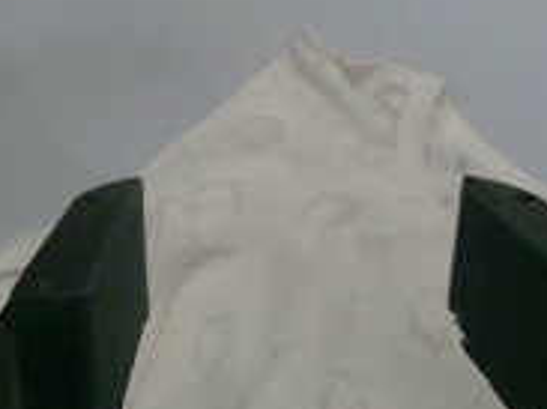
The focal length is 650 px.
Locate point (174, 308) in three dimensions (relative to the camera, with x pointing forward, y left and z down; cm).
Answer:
(19.9, 3.1, 3.2)

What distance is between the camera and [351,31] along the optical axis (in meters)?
0.284

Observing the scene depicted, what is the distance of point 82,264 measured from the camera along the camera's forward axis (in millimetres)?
75

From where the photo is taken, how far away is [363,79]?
0.252m

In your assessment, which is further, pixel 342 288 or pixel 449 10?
pixel 449 10

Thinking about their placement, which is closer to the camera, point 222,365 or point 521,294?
point 521,294

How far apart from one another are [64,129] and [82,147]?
0.043 ft

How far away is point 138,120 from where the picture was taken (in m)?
0.256

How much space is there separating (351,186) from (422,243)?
31 millimetres

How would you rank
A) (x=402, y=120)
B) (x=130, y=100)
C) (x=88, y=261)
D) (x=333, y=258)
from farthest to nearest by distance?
(x=130, y=100)
(x=402, y=120)
(x=333, y=258)
(x=88, y=261)

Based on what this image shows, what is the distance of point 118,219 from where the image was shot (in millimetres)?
85

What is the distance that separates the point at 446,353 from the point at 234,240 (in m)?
0.073

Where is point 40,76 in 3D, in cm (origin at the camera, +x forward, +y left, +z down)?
(27.1, 10.0, -5.5)

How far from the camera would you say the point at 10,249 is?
0.212 metres

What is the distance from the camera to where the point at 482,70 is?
26.8 cm

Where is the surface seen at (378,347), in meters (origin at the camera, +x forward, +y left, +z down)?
(0.188, -0.030, 0.041)

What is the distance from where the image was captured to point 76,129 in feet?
0.832

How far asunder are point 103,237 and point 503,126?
204mm

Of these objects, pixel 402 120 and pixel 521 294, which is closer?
pixel 521 294

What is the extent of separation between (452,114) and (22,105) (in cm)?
17.2

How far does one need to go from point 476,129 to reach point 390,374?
11.0 centimetres

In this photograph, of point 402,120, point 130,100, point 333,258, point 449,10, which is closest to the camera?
point 333,258

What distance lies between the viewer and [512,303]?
0.088m
